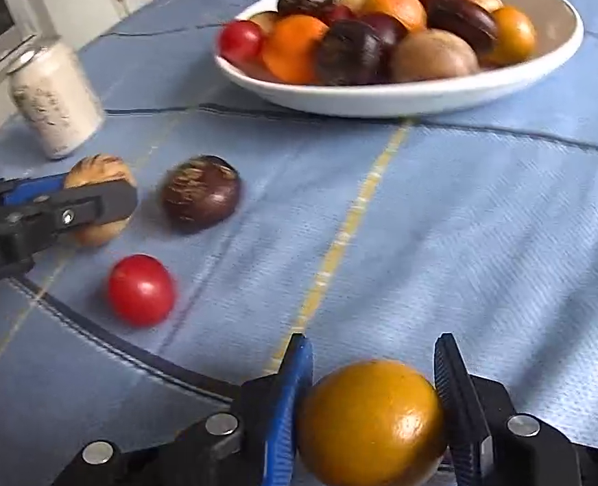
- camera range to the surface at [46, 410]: 16 cm
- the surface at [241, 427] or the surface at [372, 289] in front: the surface at [241, 427]
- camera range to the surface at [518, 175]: 18 cm
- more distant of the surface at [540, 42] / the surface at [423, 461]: the surface at [540, 42]
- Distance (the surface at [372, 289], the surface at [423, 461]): 8 cm
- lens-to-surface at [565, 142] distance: 18 cm
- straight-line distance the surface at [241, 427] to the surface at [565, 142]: 20 cm
